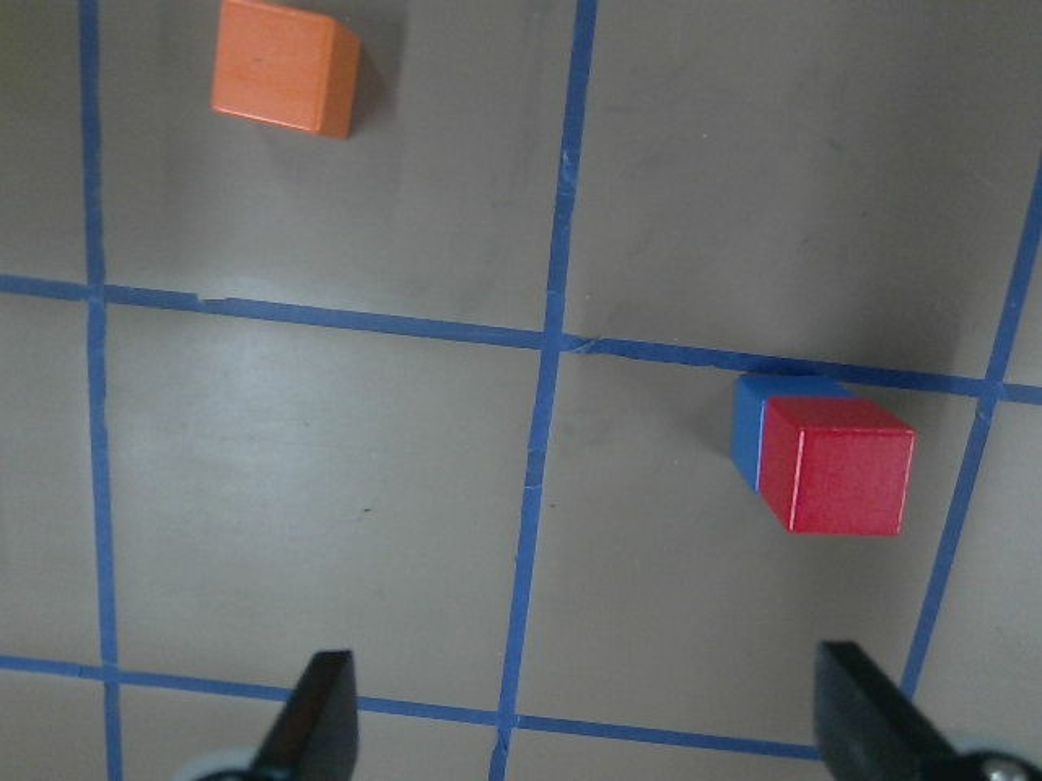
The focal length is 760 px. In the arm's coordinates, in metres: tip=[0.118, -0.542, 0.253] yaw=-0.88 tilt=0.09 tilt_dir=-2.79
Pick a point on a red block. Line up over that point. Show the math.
Red block: pixel (837, 454)
Where the gripper would land: (560, 406)
Offset right in the picture ≈ 0.114 m
Offset up in the picture ≈ -0.002 m
Picture right, in the arm's axes = (cos(yaw), sin(yaw)) = (cos(-0.88), sin(-0.88)) = (0.637, -0.771)
Picture up, in the arm's axes = (-sin(yaw), cos(yaw)) = (0.771, 0.637)
Move = offset right × picture right + offset up × picture up = 0.114 × (0.637, -0.771) + (-0.002) × (0.771, 0.637) = (0.071, -0.089) m
New position = tip + move = (0.118, -0.542) + (0.071, -0.089) = (0.189, -0.631) m
Distance to move = √(0.071² + (-0.089)²) = 0.114 m
Lined up before moving (within 0.02 m)? 0.114 ≥ 0.02, so no
